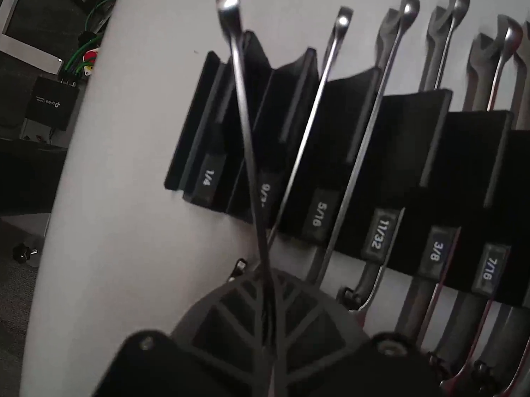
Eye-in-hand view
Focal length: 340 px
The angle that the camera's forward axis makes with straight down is 6 deg.
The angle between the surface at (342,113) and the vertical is 52 deg.
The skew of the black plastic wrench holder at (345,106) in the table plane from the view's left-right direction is 72 deg.
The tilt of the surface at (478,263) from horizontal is 23 deg.
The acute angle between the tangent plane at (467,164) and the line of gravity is 59 deg.
